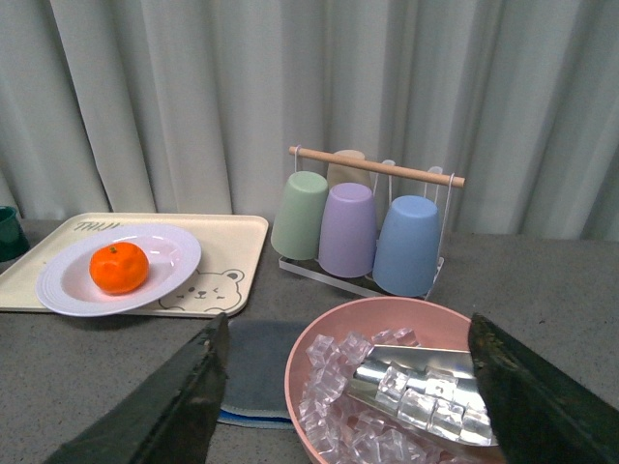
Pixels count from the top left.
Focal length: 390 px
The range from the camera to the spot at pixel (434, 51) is 59cm.
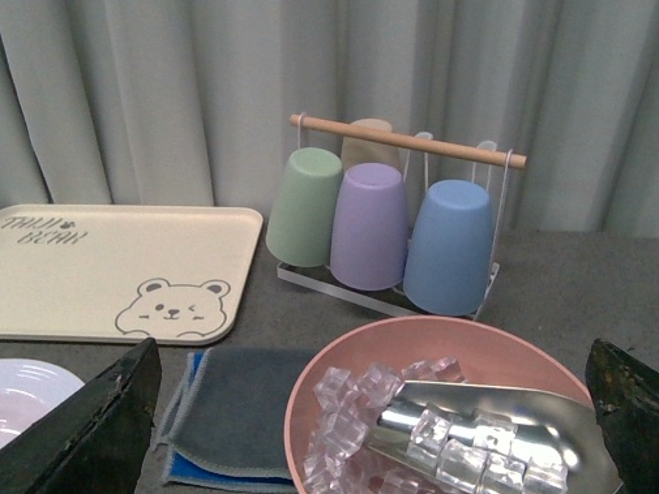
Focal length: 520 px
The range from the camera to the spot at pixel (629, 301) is 58cm.
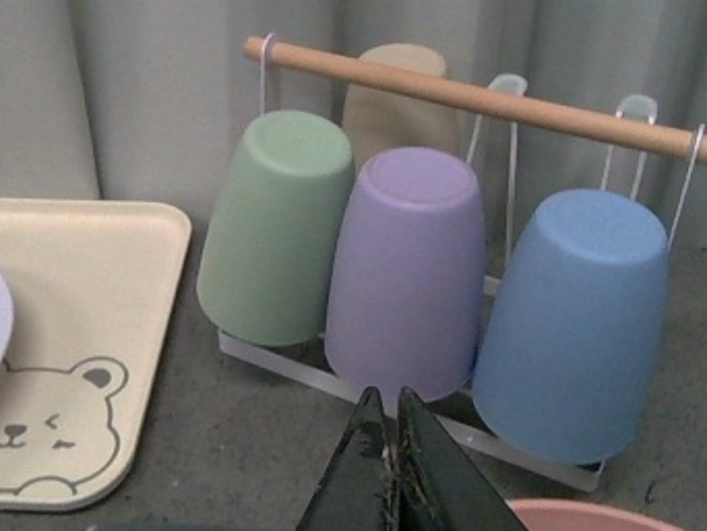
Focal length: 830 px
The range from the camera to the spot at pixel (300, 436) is 45cm.
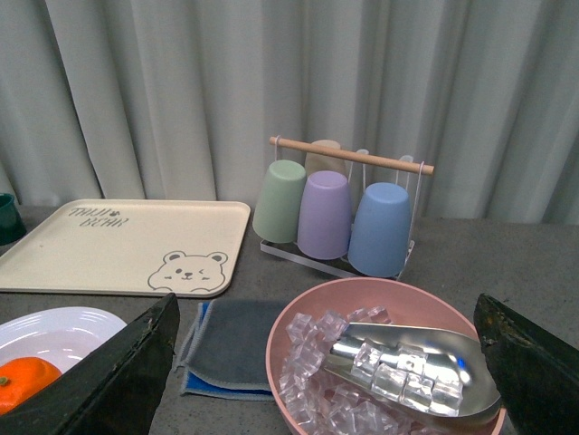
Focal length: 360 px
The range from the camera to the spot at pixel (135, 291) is 52cm.
